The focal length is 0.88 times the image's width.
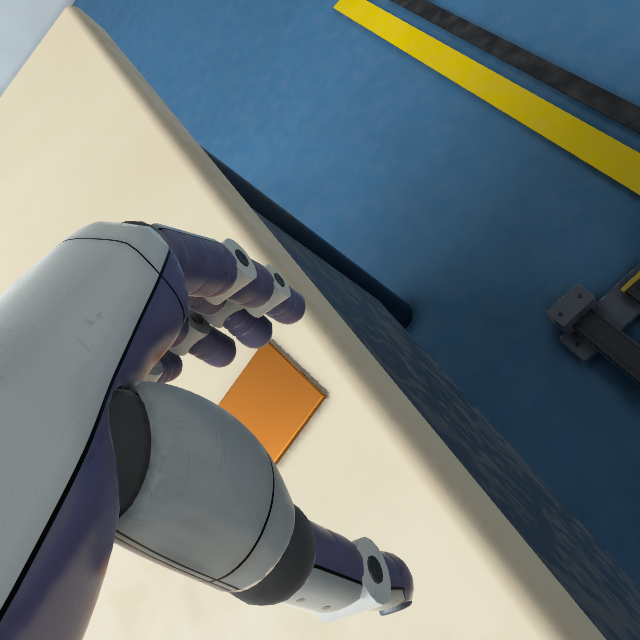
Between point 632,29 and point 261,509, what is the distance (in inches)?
51.72

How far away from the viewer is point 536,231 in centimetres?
108.3

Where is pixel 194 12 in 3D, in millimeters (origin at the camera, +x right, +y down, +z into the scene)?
(-447, -1095, 2032)

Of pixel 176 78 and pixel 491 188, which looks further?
pixel 176 78

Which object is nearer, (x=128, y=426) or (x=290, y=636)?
(x=128, y=426)

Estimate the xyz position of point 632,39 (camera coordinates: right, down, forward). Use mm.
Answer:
(601, -539, 1097)

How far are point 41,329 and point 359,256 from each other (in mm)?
1218

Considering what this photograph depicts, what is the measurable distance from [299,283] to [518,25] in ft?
3.988

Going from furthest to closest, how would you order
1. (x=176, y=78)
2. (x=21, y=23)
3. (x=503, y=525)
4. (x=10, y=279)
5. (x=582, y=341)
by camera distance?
(x=21, y=23) > (x=176, y=78) > (x=582, y=341) > (x=10, y=279) > (x=503, y=525)

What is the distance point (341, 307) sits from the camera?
68.5cm

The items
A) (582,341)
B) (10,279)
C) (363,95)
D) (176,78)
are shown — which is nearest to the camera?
(10,279)

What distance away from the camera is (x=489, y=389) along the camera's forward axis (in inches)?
40.91

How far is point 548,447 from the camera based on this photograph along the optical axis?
3.132 feet

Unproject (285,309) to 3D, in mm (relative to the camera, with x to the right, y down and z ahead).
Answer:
(-13, -4, 211)

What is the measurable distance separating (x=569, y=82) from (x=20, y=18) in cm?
253.6

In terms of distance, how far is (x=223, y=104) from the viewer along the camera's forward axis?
176.4cm

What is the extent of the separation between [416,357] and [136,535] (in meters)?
0.760

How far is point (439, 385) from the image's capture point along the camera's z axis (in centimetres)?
78.8

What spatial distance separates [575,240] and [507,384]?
0.952 feet

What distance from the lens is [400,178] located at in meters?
1.299

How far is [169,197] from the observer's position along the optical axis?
38.2cm

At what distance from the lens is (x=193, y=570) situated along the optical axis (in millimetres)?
106

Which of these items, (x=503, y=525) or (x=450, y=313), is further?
(x=450, y=313)
